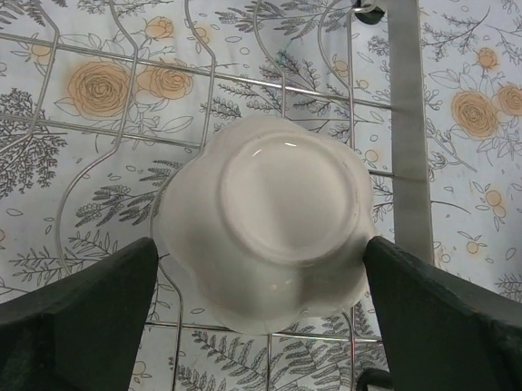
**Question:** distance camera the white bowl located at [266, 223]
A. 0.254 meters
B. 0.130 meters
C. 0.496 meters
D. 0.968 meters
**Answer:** B

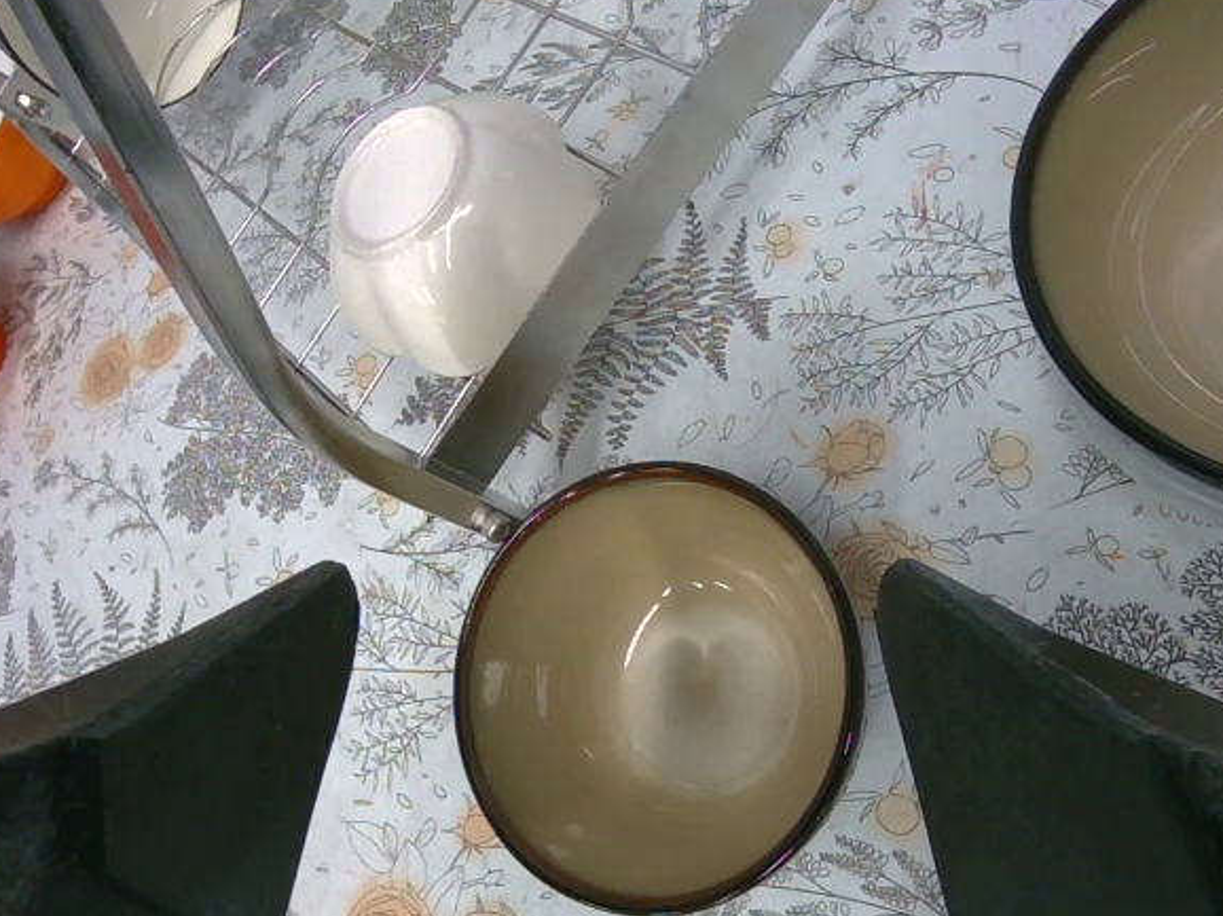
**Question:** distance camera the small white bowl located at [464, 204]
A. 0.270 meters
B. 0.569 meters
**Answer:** A

